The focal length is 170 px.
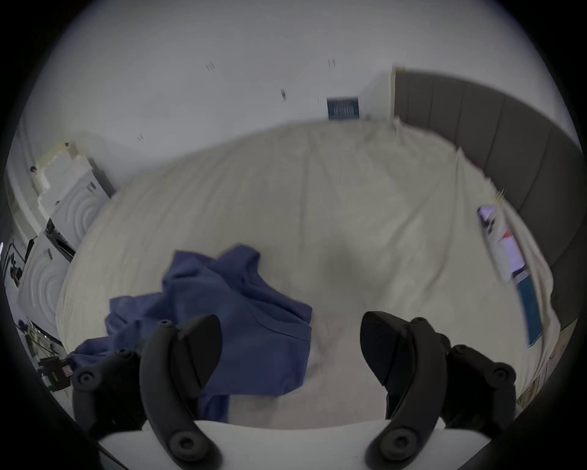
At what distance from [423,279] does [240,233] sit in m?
0.311

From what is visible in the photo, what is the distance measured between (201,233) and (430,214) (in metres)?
0.453

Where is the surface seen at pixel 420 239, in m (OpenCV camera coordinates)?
(0.203, 0.007, 0.232)

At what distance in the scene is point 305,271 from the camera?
24.4 cm

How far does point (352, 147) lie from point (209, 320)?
53.9 cm

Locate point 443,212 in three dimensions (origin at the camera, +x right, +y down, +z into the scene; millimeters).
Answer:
(284, -43, 248)

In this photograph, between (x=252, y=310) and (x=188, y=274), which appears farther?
(x=188, y=274)

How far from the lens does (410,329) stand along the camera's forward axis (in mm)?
61

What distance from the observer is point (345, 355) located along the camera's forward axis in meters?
0.165

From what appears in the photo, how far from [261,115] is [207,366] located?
1.036 meters

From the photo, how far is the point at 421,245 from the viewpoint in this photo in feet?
0.739

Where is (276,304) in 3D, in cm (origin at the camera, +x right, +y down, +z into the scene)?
(-2.2, 8.9, 21.3)

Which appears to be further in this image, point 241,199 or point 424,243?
point 241,199

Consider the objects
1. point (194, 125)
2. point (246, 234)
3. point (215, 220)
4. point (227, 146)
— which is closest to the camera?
point (246, 234)

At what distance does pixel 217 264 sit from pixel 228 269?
26 mm

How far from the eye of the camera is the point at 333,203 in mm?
320

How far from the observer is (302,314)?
197mm

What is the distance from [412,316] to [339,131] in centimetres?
64.8

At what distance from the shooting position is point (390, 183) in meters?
0.326

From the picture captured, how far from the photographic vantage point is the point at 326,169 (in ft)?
1.307

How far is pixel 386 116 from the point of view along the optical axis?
2.517ft

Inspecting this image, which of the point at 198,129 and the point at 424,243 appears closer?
the point at 424,243

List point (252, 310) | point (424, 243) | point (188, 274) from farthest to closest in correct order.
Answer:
point (188, 274), point (424, 243), point (252, 310)
